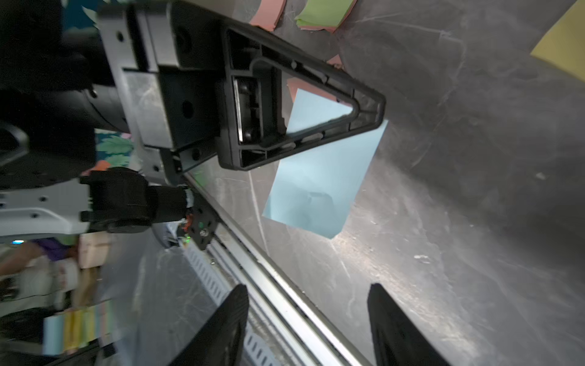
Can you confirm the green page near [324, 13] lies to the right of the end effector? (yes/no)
yes
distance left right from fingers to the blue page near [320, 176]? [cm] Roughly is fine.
1 cm right
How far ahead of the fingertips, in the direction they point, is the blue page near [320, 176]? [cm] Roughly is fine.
5 cm
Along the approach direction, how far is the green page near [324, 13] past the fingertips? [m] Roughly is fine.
0.27 m
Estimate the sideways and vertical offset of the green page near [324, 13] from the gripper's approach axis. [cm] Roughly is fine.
3 cm right, then 15 cm up
